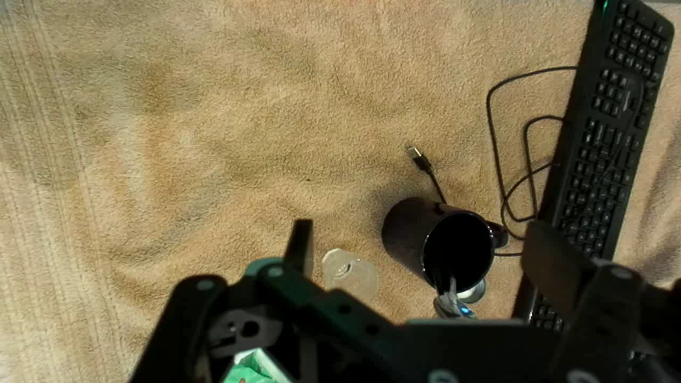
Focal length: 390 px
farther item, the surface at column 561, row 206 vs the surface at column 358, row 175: the surface at column 561, row 206
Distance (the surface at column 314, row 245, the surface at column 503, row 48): 12.5in
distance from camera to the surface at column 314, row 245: 16.7in
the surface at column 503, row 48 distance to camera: 18.1in
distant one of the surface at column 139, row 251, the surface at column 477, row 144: the surface at column 477, row 144
